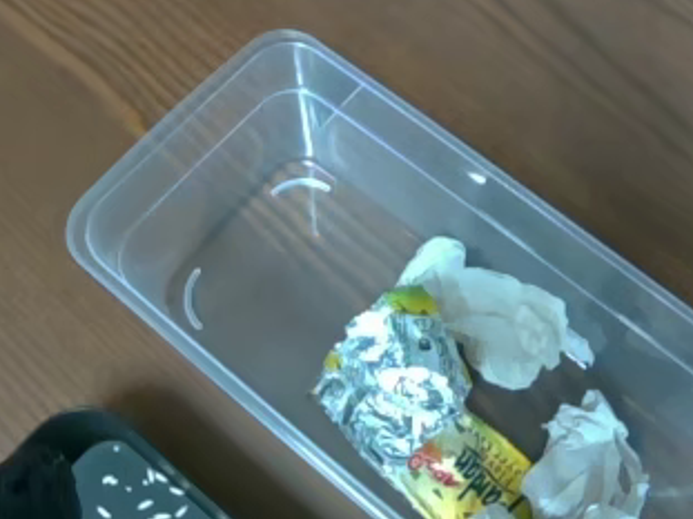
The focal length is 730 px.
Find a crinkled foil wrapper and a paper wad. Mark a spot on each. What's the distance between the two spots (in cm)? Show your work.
Crinkled foil wrapper: pixel (393, 388), depth ≈ 31.5 cm
Paper wad: pixel (587, 484), depth ≈ 31.7 cm
Offset in the image plane ≈ 9.5 cm
Depth offset = 31.7 - 31.5 = 0.2 cm
Total distance = √(offset in the image plane² + depth offset²) = √(9.5² + 0.2²) = 9.5 cm
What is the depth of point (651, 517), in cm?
34.3
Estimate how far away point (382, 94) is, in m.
0.31
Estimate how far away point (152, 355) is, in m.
0.35
